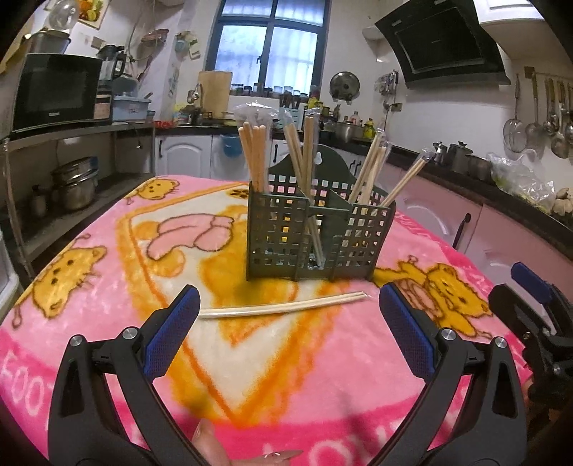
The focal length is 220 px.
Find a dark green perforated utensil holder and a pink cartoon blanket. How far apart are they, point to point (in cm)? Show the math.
Dark green perforated utensil holder: at (353, 230), depth ≈ 25.6 cm
Pink cartoon blanket: at (323, 382), depth ≈ 14.7 cm
Difference across the image ≈ 13.3 cm
Depth difference = 25.6 - 14.7 = 10.9 cm
Straight-line distance = √(difference across the image² + depth difference²) = √(13.3² + 10.9²) = 17.2 cm
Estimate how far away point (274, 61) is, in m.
1.719
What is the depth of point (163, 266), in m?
0.255
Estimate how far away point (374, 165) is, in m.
0.296
